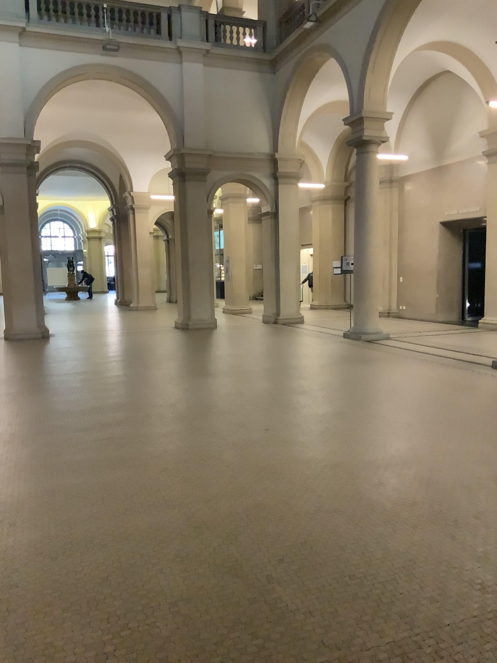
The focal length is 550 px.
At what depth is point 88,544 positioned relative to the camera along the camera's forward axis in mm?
3154

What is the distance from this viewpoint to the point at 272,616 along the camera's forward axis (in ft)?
8.11

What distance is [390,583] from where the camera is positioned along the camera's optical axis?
8.87 ft

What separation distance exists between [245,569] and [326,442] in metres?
2.11

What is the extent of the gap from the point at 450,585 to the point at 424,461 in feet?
5.62

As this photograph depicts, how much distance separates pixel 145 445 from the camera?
4809mm

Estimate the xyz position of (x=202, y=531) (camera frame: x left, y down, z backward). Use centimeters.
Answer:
(27, 124, -329)

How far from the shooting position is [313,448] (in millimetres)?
4711

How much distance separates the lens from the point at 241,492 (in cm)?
385

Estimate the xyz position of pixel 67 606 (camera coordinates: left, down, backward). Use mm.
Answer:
(846, 1323, -2578)

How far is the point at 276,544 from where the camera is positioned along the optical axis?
311 centimetres

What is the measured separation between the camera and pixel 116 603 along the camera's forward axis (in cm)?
259

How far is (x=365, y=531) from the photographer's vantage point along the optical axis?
3.24 metres

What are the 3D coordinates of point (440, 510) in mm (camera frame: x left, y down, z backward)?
(-1221, 1178, -3480)
